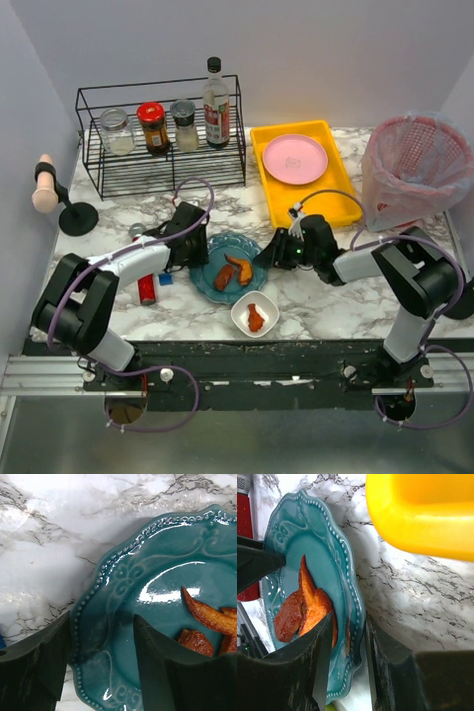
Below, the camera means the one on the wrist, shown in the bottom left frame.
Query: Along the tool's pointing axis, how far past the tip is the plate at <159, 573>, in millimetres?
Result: 24mm
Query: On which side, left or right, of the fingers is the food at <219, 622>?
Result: right
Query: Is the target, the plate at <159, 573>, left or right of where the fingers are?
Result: right
